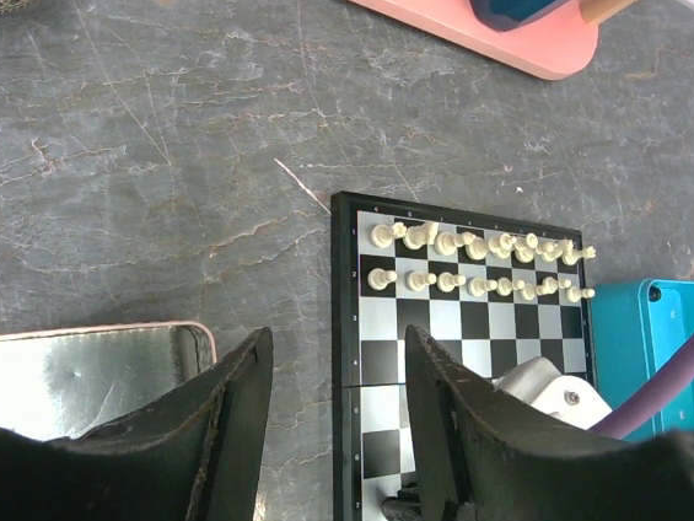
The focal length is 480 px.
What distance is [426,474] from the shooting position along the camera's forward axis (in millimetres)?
107

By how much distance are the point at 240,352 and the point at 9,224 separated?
0.224 meters

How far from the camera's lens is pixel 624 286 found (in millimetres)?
477

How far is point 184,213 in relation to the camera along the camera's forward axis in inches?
12.38

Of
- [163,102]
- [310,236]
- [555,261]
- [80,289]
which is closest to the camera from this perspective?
[80,289]

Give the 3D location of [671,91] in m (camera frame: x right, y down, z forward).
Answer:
(0.445, -0.232, 0.665)

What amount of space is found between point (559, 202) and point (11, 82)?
0.477 meters

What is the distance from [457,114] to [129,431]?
43.6 centimetres

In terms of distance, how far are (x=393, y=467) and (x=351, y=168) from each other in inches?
8.94

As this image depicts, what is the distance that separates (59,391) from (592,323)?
18.85 inches

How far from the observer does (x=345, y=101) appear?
1.287 ft

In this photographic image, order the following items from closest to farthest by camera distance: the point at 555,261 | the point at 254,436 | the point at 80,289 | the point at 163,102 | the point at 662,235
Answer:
the point at 254,436, the point at 80,289, the point at 163,102, the point at 555,261, the point at 662,235

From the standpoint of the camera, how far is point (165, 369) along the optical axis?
0.288m

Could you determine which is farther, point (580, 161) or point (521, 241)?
point (580, 161)

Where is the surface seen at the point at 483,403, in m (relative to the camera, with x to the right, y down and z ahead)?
(0.024, 0.026, 0.086)

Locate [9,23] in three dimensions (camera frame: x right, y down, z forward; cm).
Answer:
(-19.8, -13.9, 28.3)

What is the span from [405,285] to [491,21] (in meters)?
0.260

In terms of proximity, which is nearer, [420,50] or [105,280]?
[105,280]

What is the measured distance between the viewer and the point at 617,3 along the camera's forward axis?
505mm

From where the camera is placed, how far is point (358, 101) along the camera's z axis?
0.398m

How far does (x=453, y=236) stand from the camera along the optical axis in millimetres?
386

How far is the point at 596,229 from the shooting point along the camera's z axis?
53.0 cm

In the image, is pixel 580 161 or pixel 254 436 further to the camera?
pixel 580 161
